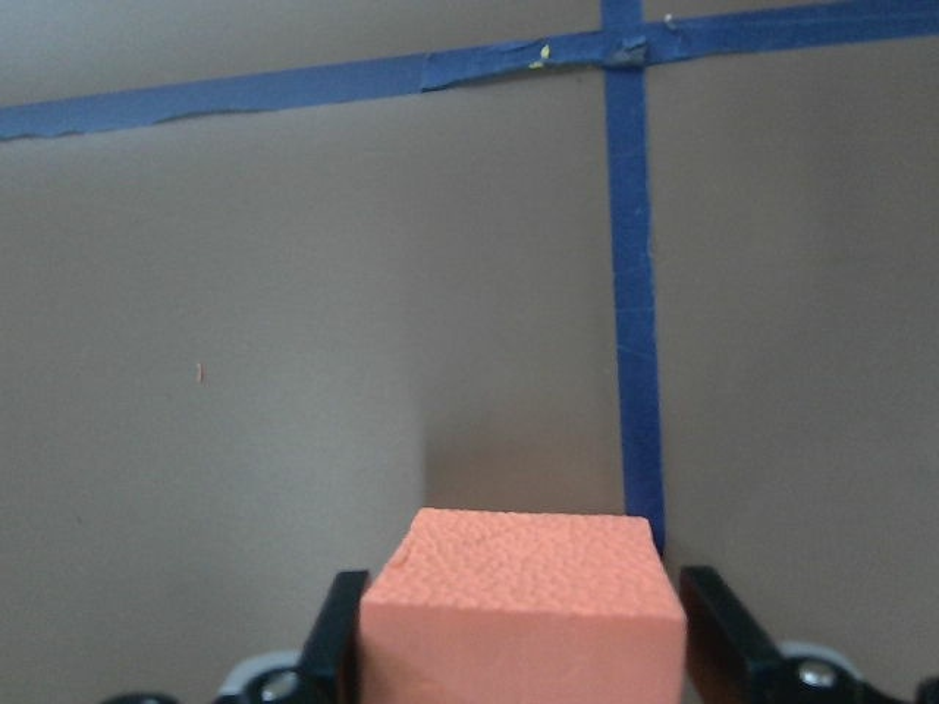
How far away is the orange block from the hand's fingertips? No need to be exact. It's 0.04 meters.
